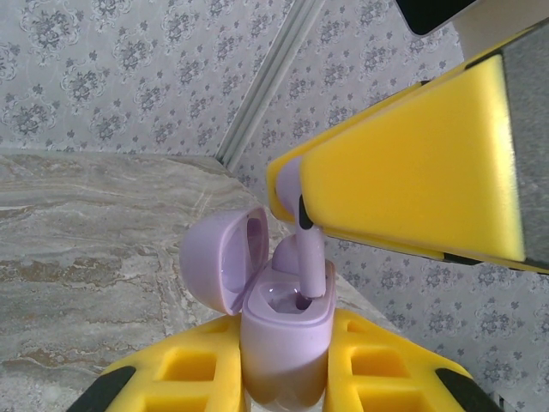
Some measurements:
Prompt: Which one is closer to the lens, the spot at (392, 41) or the spot at (389, 140), in this image?
Response: spot at (389, 140)

Prompt: Estimate how far from the lens the spot at (312, 178) is. Give it in m. Digits only.
Response: 0.069

Prompt: Camera-to-spot at (234, 225) range? Give it in m. Digits only.
Response: 0.076

Prompt: depth from camera for the charging case seen at (287, 348)
Give it in m. Digits only.
Response: 0.065

Prompt: Which one is farther, camera-wise: the spot at (198, 82) or the spot at (310, 330)?
Response: spot at (198, 82)

Prompt: depth of the spot at (248, 38)
Give it in m. Digits only.
Response: 0.669

